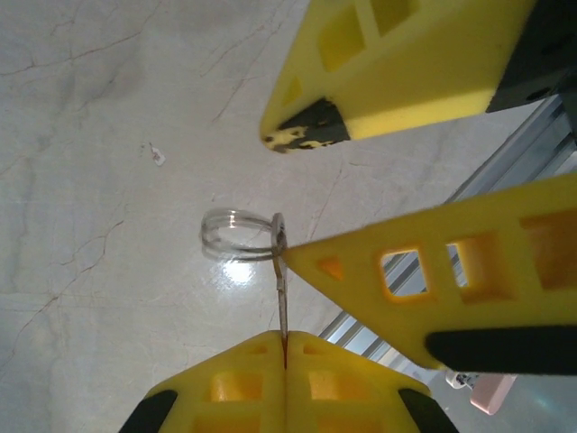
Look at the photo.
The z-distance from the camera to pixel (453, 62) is 2.8 in.
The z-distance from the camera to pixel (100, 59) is 6.0 in.
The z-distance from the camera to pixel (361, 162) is 8.6 in.
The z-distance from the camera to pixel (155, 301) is 7.8 in.
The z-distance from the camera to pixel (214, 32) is 6.5 in.
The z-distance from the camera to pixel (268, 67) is 7.1 in.
